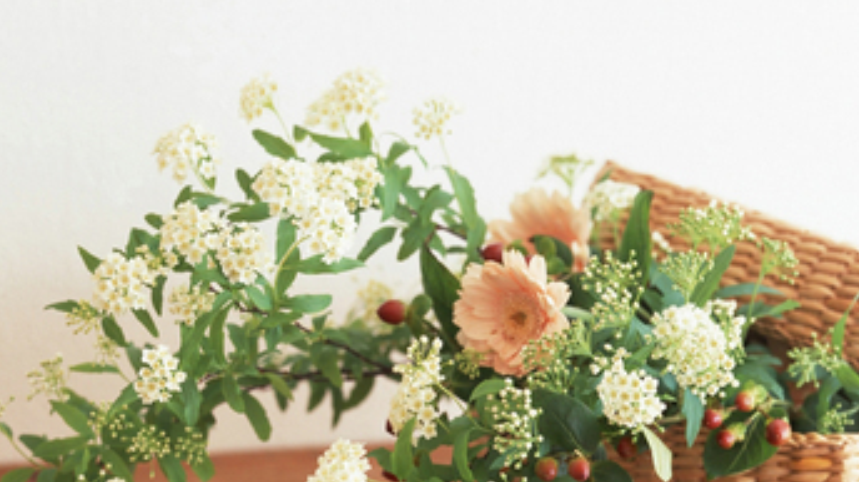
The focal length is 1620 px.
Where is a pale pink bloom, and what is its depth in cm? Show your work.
Position in the image: (508, 310)
Edges: (480, 353), (543, 258)
Span in pixels = sqrt((543 - 480)**2 + (353 - 258)**2) = 114 px
Physical span ~ 6.8 cm
Depth = focal length * physical span / span in pixels = 1620 * 6.8 / 114 = 96.6 cm
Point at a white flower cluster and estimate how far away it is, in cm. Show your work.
Position in the image: (320, 198)
Edges: (253, 186), (370, 206)
Span in pixels = sqrt((370 - 253)**2 + (206 - 186)**2) = 119 px
Physical span ~ 6.9 cm
Depth = focal length * physical span / span in pixels = 1620 * 6.9 / 119 = 93.9 cm
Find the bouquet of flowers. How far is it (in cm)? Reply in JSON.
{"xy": [458, 423], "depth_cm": 96.6}
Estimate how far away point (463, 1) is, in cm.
136.8
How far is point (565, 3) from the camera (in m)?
1.384
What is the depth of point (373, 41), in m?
1.367
